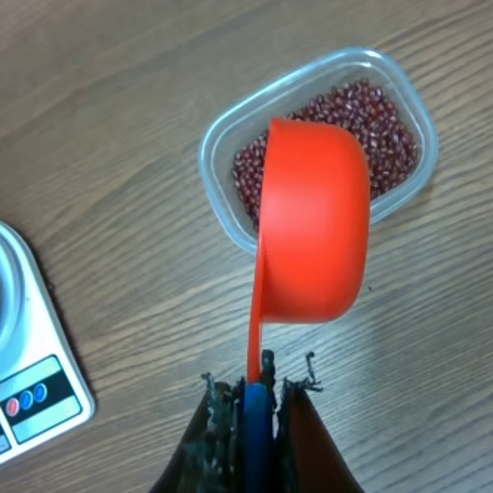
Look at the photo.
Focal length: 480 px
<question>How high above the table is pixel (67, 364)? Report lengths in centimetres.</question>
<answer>Approximately 2.0cm.</answer>
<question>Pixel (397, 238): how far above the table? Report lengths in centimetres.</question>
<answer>Approximately 0.0cm.</answer>
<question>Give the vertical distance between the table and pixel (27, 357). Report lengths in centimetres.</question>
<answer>Approximately 2.3cm.</answer>
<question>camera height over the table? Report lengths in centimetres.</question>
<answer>Approximately 39.6cm.</answer>
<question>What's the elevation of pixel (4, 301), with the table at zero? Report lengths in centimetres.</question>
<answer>Approximately 4.0cm.</answer>
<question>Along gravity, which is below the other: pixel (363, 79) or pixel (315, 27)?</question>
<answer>Pixel (315, 27).</answer>
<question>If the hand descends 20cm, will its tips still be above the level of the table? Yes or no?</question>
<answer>Yes.</answer>
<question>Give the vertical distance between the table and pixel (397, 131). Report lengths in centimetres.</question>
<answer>Approximately 5.1cm.</answer>
